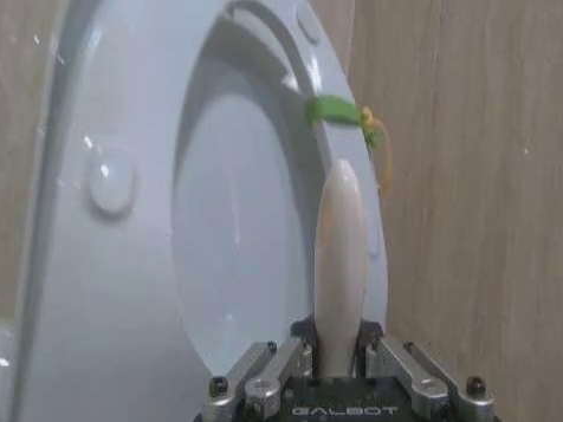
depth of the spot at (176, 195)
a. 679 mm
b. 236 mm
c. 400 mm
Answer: c. 400 mm
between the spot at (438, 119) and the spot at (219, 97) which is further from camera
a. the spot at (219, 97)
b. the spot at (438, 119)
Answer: b. the spot at (438, 119)
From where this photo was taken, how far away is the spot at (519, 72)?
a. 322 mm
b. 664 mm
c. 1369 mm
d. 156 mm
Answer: b. 664 mm
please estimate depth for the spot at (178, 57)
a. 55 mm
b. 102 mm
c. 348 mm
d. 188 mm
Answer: c. 348 mm
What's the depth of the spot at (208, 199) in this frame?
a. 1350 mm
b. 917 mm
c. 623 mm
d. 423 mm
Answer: d. 423 mm
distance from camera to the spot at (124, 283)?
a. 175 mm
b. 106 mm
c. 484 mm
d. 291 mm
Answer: d. 291 mm
